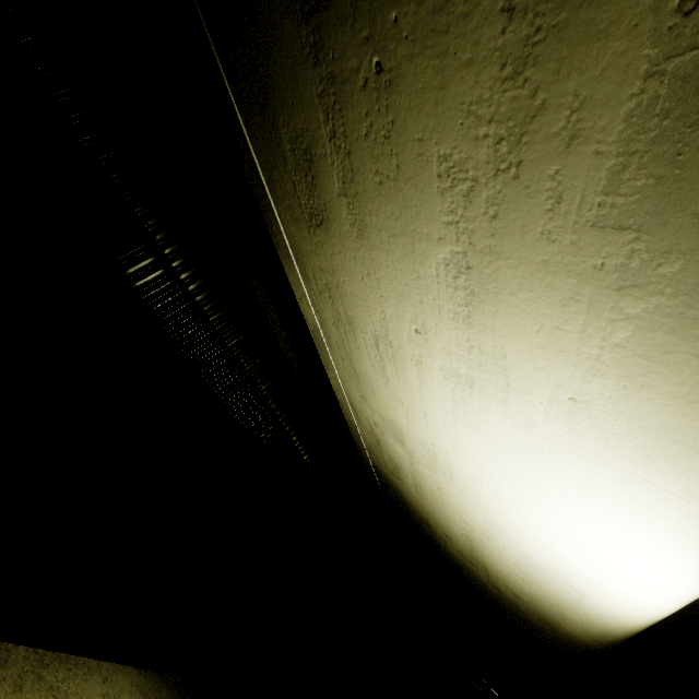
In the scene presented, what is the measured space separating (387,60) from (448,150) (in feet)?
1.46

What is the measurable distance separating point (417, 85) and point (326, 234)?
128 cm

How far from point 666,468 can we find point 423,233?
5.40 feet

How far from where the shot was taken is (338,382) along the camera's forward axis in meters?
4.48

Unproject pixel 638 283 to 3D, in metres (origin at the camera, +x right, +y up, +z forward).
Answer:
(1.06, 0.24, 1.28)

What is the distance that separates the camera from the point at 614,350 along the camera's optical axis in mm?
1500

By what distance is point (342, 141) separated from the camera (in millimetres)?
1929

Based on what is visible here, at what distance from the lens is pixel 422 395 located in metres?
3.04

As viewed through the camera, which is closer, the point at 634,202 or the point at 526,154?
the point at 634,202

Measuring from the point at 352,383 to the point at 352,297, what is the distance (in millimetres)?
1502

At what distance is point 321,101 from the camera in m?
1.86

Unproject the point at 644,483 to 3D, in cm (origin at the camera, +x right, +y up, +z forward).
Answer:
(153, -69, 181)

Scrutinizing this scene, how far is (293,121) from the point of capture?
6.98ft

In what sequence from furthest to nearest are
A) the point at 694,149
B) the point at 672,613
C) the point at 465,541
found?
1. the point at 465,541
2. the point at 672,613
3. the point at 694,149

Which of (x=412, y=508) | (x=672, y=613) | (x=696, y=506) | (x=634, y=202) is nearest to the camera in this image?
(x=634, y=202)

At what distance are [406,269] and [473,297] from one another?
1.54 feet

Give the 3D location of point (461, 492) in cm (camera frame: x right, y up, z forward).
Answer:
(118, -150, 369)

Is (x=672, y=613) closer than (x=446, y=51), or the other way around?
(x=446, y=51)

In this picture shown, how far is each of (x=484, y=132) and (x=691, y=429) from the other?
4.89ft

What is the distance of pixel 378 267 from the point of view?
238cm

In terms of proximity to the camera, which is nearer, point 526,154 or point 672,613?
point 526,154

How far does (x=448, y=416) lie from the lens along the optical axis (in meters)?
2.92

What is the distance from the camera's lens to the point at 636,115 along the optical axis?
1.02 metres
